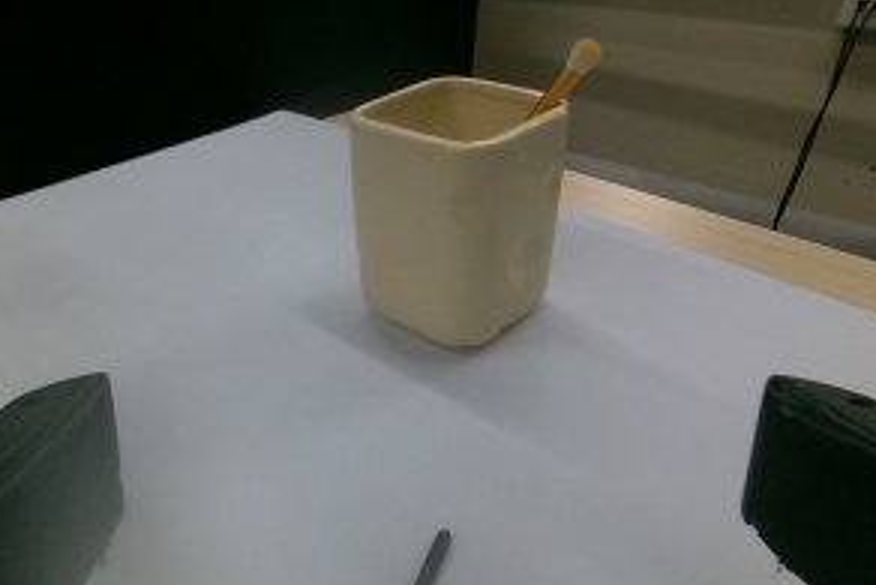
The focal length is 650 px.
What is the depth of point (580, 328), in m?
0.34
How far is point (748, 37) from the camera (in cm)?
123.5
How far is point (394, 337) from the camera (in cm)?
34.6
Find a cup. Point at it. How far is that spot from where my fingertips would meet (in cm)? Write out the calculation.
Where the fingertips would meet: pixel (422, 402), depth ≈ 11.2 cm
Cup: pixel (457, 163), depth ≈ 26.5 cm
Ahead = object depth - fingertip depth = 26.5 - 11.2 = 15.3 cm
Right of the fingertips ≈ 2.7 cm
Down from the fingertips ≈ -8.6 cm
Straight-line distance = √(ahead² + right² + down²) = √(15.3² + 2.7² + (-8.6)²) = 17.8 cm
